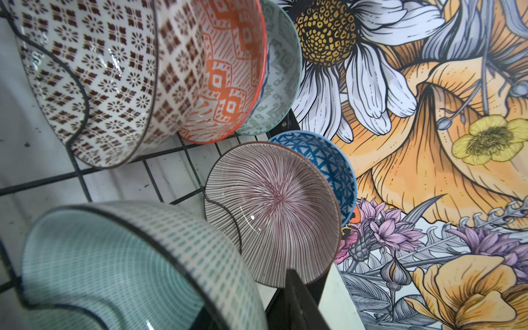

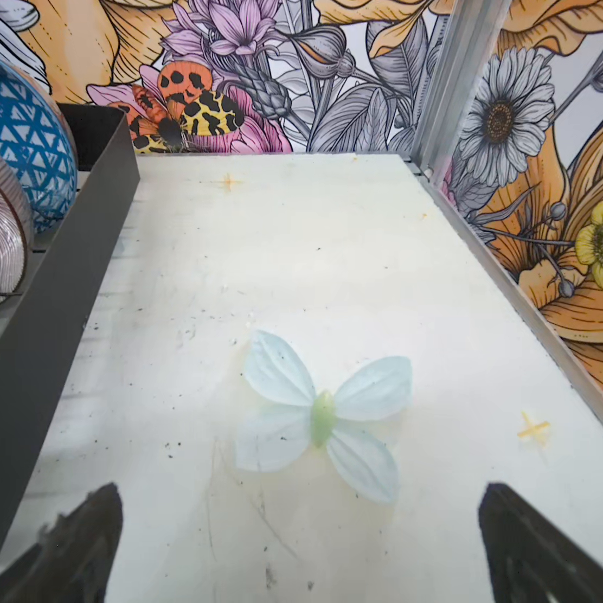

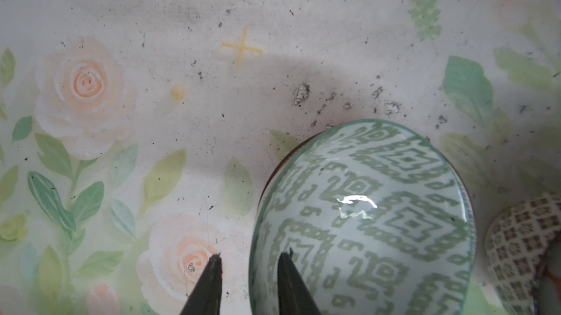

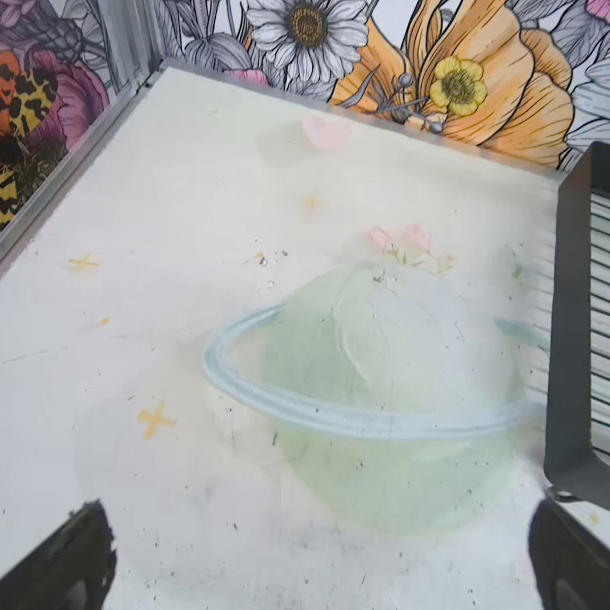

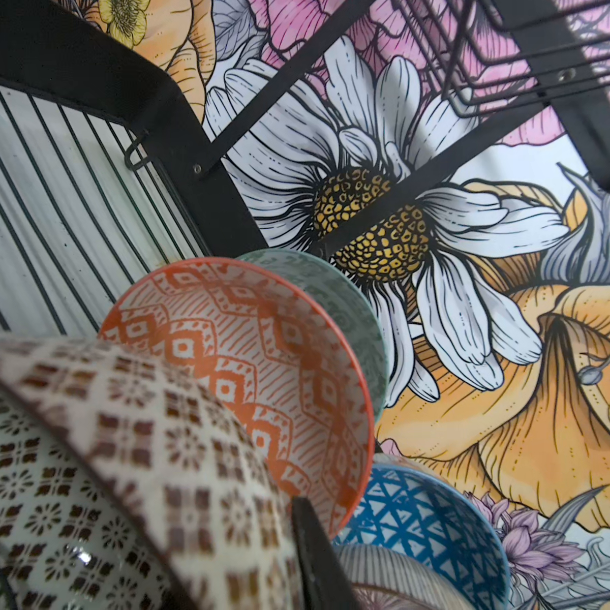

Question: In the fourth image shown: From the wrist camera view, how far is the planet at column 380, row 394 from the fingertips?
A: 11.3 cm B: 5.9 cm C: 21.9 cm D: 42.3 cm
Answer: C

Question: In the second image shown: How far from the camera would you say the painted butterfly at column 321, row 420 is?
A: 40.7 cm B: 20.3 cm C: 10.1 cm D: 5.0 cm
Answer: B

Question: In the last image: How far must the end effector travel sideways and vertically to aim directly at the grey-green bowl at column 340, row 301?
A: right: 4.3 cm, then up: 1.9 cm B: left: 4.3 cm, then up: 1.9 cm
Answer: A

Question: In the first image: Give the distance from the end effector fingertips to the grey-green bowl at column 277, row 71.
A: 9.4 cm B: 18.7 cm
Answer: B

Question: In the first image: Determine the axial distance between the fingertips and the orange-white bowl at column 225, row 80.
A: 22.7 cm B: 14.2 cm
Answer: B

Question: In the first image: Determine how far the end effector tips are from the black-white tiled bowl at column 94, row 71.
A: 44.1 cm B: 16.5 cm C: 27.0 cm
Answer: B

